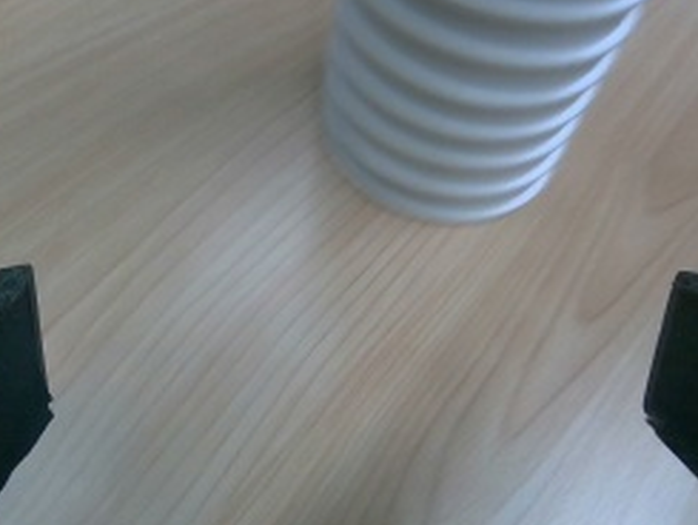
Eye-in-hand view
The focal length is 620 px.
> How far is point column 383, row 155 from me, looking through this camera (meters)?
0.202
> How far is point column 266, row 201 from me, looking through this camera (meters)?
0.211
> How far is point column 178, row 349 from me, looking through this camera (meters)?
0.176
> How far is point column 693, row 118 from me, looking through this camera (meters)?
0.265
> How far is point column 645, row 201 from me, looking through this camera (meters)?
0.234
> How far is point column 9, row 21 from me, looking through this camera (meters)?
0.248
